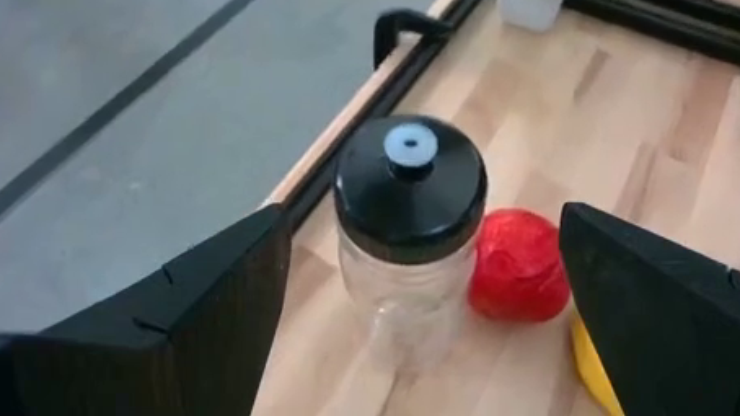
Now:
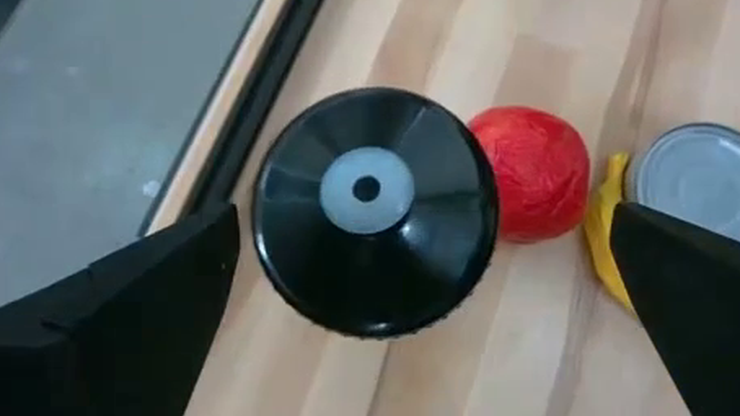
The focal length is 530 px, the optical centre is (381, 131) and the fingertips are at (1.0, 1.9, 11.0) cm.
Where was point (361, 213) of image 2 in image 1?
[405, 153]
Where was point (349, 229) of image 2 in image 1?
[396, 160]
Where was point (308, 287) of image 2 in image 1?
[364, 203]
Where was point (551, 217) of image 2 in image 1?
[538, 293]
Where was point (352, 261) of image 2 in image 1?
[393, 198]
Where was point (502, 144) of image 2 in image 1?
[504, 229]
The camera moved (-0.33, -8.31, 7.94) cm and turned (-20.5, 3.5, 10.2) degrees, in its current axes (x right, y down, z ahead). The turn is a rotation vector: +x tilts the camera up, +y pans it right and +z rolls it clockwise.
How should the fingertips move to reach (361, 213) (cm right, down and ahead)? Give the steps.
Same point in image 1: (405, 153)
Lens distortion: small
Without the rotation = (405, 153) rotated by (20.5, -3.5, -10.2) degrees = (359, -43)
Shift in y = -43 - 213 = -256 px
Pixels from centre = -43 - 131 = -174 px
Depth = (focal length * move down - pixels from centre * move ahead) / shift = (530 * (-8.31) - (-174) * 7.94) / (-256) = (-4404.3 - (-1381.56)) / (-256) = -3022.74 / (-256) = 11.8 cm
Right of the camera = (x - centre x) * depth / focal length = (361 - 381) * 11.8 / 530 = -0.4 cm
Down from the camera = (y - centre y) * depth / focal length = (213 - 131) * 11.8 / 530 = 1.8 cm
From the fingertips = (right, down, depth) - fingertips = (-0.4, 1.8, 11.8) - (1.0, 1.9, 11.0) = (-1.4, -0.1, 0.8) cm
Between the fingers? maybe
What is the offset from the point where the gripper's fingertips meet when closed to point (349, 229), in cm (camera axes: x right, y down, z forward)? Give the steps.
Same point in image 1: (396, 160)
Lens distortion: small
Without the rotation = (396, 160) rotated by (20.5, -3.5, -10.2) degrees = (351, -34)
Shift in y = -34 - 229 = -263 px
Pixels from centre = -34 - 131 = -165 px
Depth = (focal length * move down - pixels from centre * move ahead) / shift = (530 * (-8.31) - (-165) * 7.94) / (-263) = (-4404.3 - (-1310.1)) / (-263) = -3094.2 / (-263) = 11.8 cm
Right of the camera = (x - centre x) * depth / focal length = (349 - 381) * 11.8 / 530 = -0.7 cm
Down from the camera = (y - centre y) * depth / focal length = (229 - 131) * 11.8 / 530 = 2.2 cm
From the fingertips = (right, down, depth) - fingertips = (-0.7, 2.2, 11.8) - (1.0, 1.9, 11.0) = (-1.7, 0.3, 0.8) cm
Between the fingers? maybe
